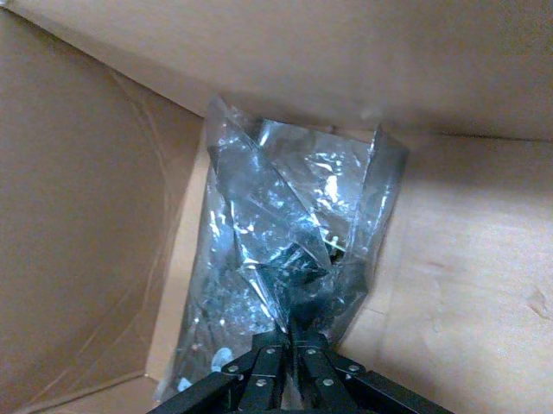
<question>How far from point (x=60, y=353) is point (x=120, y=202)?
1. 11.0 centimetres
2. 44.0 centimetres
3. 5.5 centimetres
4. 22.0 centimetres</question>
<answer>1</answer>
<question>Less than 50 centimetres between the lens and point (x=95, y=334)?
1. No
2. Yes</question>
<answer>2</answer>
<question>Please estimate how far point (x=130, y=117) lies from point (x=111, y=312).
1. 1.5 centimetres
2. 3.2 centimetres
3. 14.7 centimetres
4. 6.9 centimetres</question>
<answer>3</answer>
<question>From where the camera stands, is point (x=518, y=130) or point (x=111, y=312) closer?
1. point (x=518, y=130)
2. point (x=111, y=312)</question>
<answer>1</answer>
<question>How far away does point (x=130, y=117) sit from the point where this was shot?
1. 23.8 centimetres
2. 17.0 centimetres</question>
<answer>1</answer>
